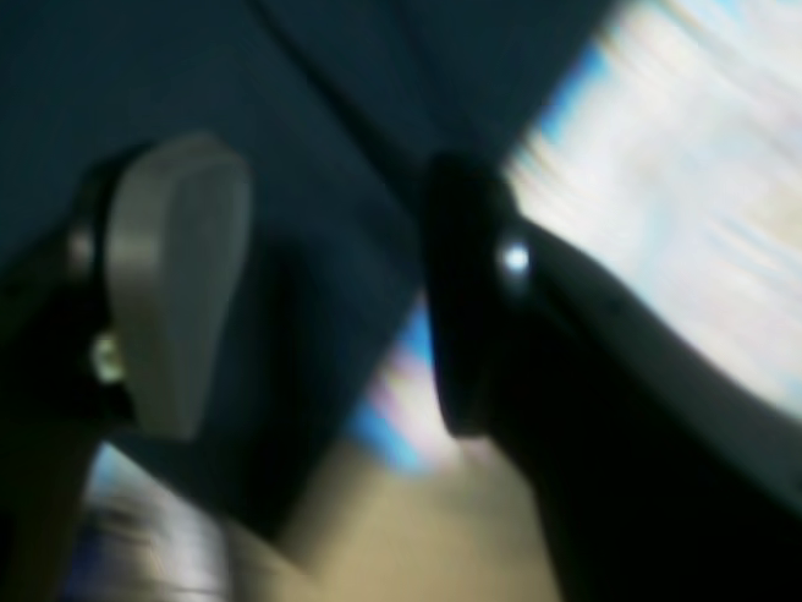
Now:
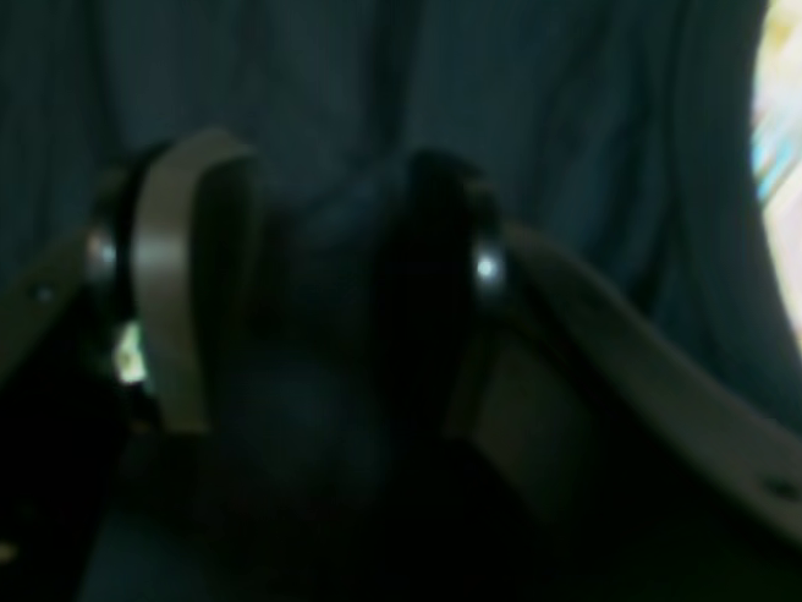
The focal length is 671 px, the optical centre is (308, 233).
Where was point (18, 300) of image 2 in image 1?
on the gripper
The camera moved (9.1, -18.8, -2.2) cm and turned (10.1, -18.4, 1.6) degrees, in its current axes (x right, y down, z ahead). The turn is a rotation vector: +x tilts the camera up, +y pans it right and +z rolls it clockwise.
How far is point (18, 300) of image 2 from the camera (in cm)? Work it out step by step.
In image 1: it moves with the camera, so can't triangulate
Depth by eye ≈ 8.3 cm
